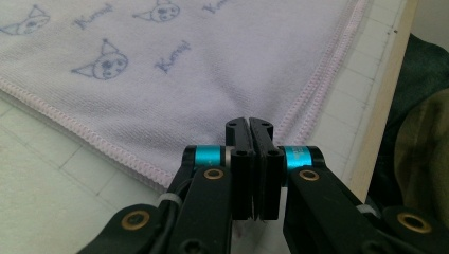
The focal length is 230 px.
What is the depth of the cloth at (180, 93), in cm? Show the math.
Real size: about 18.2 cm
Edges: (5, 93), (325, 93)
Size in pixels = 325 - 5 = 320 px
Depth = focal length * real size / size in pixels = 230 * 18.2 / 320 = 13.1 cm
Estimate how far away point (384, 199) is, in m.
0.215
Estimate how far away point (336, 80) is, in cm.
14.4
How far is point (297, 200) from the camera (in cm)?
6.7
